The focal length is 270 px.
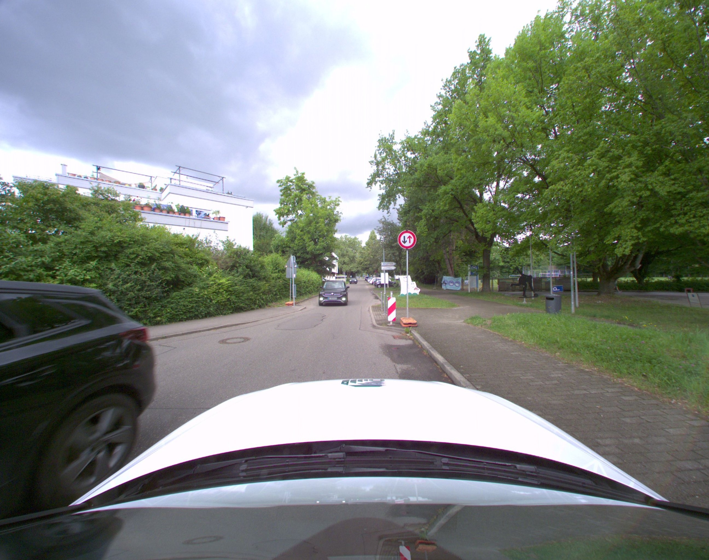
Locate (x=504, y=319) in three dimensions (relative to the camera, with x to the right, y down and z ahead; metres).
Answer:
(4.39, 1.22, 8.01)

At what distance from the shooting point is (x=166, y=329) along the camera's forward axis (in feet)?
8.94

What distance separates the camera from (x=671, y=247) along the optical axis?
9.92m

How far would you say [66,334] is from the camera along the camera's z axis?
6.09 feet

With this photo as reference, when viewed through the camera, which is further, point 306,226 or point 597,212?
point 306,226

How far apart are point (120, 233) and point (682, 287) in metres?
44.1

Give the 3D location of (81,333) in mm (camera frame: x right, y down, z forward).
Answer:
(-2031, 398, 1942)

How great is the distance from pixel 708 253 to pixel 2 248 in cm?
2082

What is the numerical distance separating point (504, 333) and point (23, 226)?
12678mm

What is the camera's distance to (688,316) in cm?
1106

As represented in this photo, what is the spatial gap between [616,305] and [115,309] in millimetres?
20981

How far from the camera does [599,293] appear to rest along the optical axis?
19068 mm

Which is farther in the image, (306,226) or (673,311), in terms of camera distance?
(306,226)

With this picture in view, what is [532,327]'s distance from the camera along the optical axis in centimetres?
597

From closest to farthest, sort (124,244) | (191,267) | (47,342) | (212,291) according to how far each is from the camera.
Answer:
1. (47,342)
2. (124,244)
3. (191,267)
4. (212,291)

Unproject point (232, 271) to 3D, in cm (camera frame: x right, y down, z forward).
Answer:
(-615, -31, 1287)

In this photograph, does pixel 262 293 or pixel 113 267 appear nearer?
pixel 113 267

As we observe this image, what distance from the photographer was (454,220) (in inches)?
1019

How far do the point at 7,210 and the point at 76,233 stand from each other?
1535mm

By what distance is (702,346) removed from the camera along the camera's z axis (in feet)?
12.8

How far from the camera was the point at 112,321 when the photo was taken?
219 cm

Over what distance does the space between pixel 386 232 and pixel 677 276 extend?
1235 inches

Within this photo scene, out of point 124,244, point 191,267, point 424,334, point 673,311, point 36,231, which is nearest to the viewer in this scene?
point 424,334
